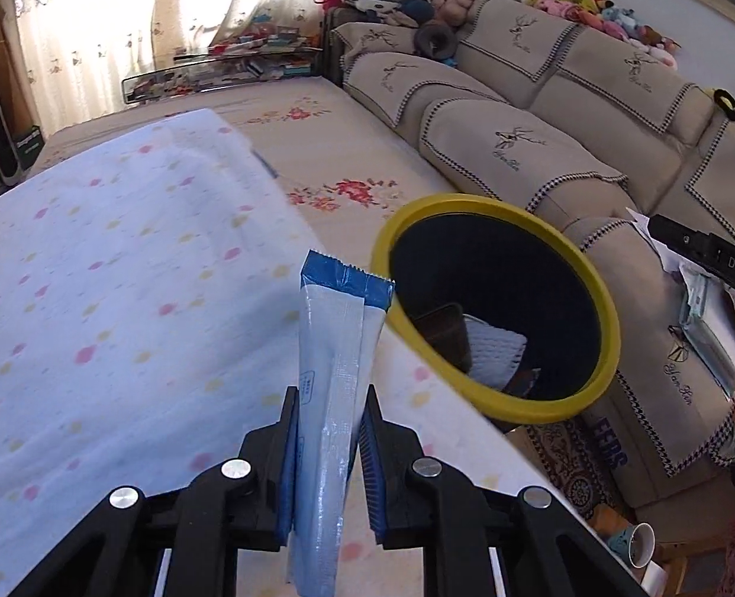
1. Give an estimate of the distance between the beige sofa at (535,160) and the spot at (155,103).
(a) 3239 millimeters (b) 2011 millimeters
b
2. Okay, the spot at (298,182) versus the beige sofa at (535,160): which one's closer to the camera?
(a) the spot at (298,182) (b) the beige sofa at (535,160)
b
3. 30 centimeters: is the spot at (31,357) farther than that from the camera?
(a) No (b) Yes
a
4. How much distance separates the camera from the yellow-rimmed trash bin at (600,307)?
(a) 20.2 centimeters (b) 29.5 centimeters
b
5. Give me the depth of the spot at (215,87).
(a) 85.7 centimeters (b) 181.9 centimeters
b
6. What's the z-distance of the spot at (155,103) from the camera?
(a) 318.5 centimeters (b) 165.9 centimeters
b
